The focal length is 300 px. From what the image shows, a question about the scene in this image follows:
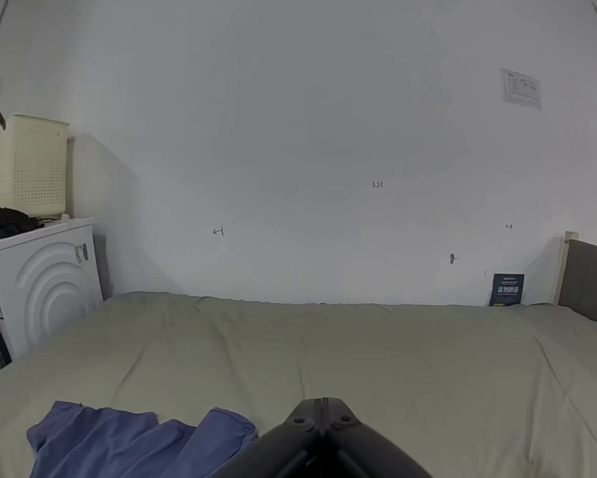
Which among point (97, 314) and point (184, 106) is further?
point (184, 106)

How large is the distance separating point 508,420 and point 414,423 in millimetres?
209

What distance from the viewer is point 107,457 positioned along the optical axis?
351mm

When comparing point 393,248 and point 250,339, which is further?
point 393,248

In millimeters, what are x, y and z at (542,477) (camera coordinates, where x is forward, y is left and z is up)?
(262, -404, -387)

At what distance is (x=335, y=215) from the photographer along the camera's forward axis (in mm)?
1164

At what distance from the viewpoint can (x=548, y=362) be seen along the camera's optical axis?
0.579 meters

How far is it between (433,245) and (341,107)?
67.1 cm

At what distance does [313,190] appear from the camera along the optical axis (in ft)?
3.806

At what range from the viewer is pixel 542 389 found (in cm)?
48.3

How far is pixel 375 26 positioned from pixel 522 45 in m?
0.722

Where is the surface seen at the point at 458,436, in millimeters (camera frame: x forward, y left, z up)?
(410, -294, -359)

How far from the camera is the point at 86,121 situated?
1224 mm

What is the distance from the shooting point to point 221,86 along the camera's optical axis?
3.731 feet

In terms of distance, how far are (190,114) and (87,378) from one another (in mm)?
1061

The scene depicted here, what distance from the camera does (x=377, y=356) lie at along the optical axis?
72.1 cm

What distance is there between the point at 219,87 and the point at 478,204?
1.187 meters

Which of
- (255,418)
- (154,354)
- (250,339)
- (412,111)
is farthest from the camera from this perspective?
(412,111)

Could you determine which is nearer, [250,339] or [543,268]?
[250,339]

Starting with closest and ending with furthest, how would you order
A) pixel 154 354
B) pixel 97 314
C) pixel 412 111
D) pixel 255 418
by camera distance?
pixel 255 418 → pixel 154 354 → pixel 97 314 → pixel 412 111

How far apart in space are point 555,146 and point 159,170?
1.808 meters

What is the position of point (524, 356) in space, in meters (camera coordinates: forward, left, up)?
(0.635, -0.642, -0.320)

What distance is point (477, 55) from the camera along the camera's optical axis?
993mm
